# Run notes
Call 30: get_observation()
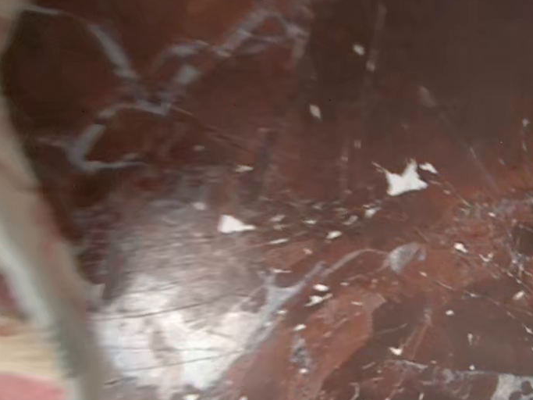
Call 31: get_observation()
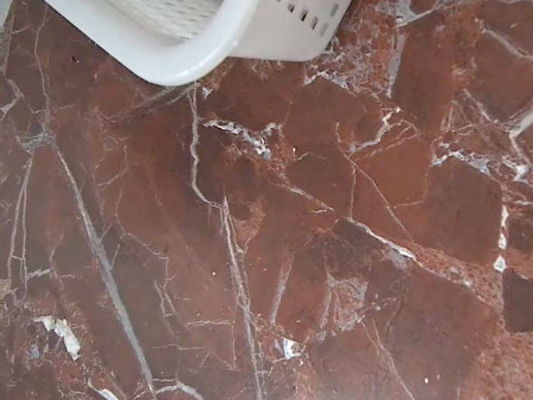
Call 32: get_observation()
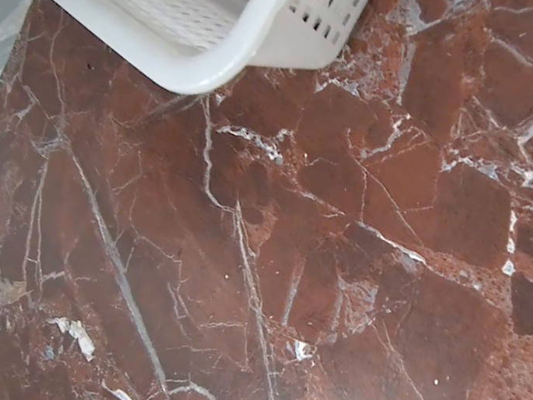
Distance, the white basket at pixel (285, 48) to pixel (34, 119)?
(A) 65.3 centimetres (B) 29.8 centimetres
B
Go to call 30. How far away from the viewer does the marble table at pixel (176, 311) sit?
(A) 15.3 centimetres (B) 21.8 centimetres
A
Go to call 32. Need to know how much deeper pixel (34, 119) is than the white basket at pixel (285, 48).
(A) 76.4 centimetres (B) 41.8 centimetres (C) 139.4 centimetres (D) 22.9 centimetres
D
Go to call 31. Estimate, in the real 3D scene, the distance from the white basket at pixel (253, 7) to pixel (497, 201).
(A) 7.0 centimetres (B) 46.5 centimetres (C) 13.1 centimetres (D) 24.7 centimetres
C
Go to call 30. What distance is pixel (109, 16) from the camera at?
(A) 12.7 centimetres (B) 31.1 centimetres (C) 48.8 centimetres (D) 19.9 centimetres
A
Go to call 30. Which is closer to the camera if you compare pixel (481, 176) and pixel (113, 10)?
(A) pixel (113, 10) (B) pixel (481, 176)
A
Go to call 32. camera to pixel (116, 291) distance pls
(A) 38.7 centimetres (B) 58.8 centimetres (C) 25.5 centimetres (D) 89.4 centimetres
A
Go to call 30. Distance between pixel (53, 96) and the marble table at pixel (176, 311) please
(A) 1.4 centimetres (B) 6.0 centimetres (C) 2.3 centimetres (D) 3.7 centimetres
B
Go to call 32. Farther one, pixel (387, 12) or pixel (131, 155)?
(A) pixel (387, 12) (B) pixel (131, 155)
B
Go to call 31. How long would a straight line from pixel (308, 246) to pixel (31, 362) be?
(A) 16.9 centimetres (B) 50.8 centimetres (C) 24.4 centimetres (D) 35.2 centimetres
C
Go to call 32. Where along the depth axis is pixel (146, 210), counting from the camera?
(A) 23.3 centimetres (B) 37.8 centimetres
B
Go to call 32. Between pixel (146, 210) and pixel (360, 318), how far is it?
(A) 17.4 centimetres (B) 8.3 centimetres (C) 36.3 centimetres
A
